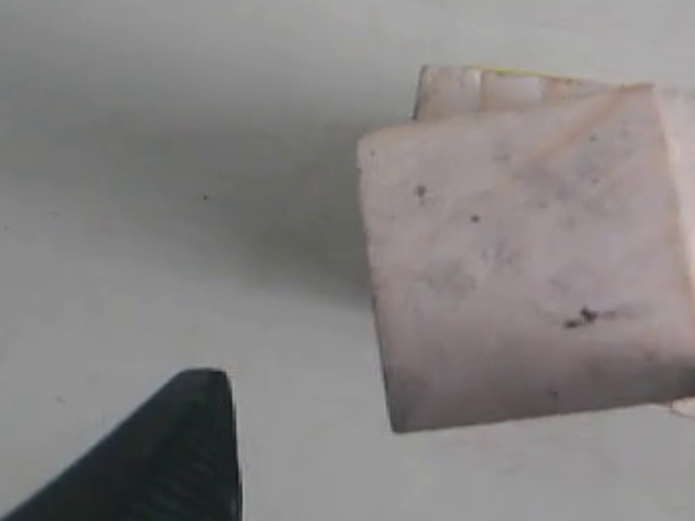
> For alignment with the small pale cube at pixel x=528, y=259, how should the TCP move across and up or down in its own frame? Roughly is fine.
1 cm right and 2 cm up in the gripper's frame.
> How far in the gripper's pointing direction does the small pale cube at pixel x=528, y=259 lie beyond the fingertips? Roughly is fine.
I'd say 1 cm.
